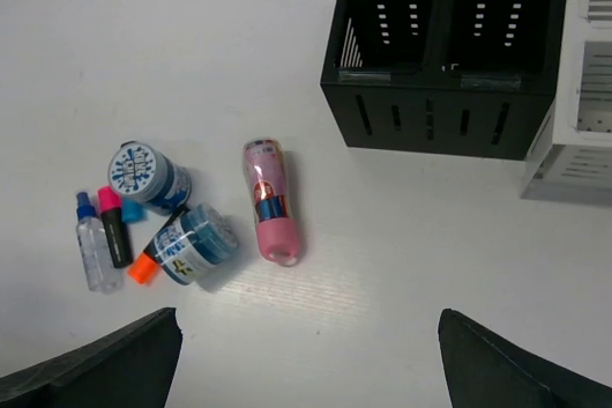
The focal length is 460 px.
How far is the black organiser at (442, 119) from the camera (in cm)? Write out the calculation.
True size ≈ 18.8 cm
Opposite edges: (324, 56), (557, 75)
Size in pixels = √((557 − 324)² + (75 − 56)²) = 234 px
Distance = focal length × true size / size in pixels = 460 × 18.8 / 234 = 37.0 cm
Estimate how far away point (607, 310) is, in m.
0.422
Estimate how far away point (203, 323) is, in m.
0.514
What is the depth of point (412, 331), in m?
0.460
